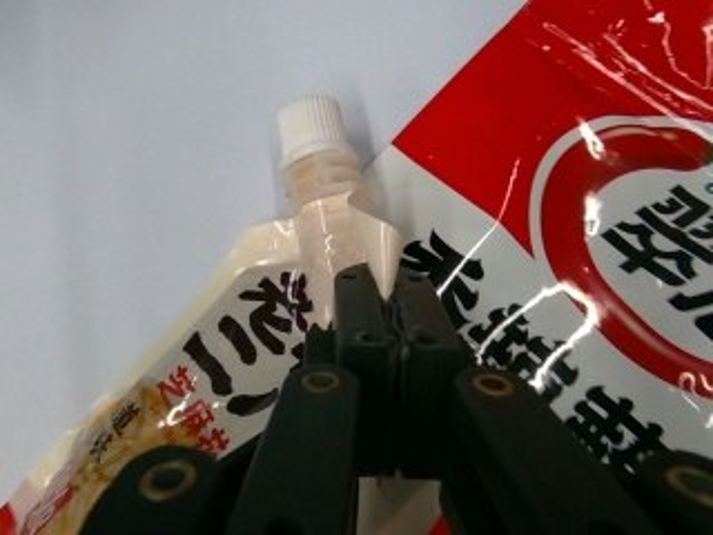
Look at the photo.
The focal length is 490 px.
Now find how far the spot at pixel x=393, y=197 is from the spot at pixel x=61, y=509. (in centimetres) 12.4
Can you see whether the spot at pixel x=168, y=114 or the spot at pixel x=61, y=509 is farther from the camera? spot at pixel x=168, y=114
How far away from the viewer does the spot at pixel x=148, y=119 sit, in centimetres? 14.8
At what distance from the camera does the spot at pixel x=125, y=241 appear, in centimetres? 14.1
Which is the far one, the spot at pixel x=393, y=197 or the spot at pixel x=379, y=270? spot at pixel x=393, y=197
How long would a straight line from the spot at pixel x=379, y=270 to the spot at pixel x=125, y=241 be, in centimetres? 8.6
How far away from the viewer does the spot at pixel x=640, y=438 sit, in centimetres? 11.4
